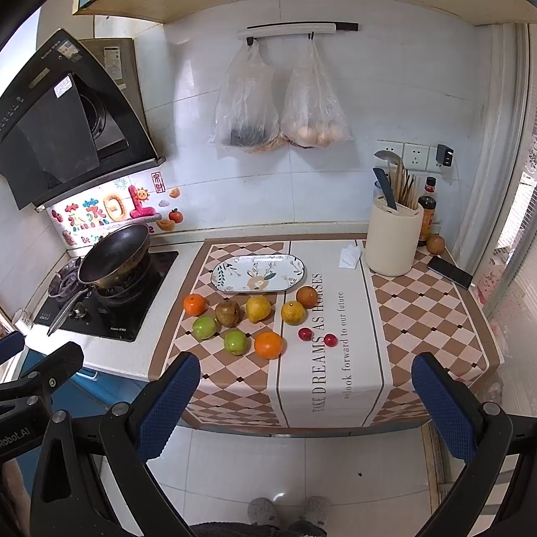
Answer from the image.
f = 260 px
Suppose the orange @ column 267, row 343 and the cream utensil holder @ column 393, row 234 traded containers that were each made to measure. Which would end up with spare room, the cream utensil holder @ column 393, row 234 or the orange @ column 267, row 343?
A: the orange
B: the cream utensil holder
A
Were this image turned on its side clockwise, would the orange @ column 267, row 343 be shown above or below the phone @ column 439, row 265?
A: above
B: below
A
Viewing this image upside down (turned, not mirrored), which side of the phone @ column 439, row 265 is the orange @ column 267, row 343 on, left or right?
A: left
B: right
B
Centered and lined up on top of the orange @ column 267, row 343, would the cream utensil holder @ column 393, row 234 extend past both ends of it?
A: no
B: yes
B
If the photo were flipped vertically, which side would the cream utensil holder @ column 393, row 234 be on, right or left?
A: left
B: right
B
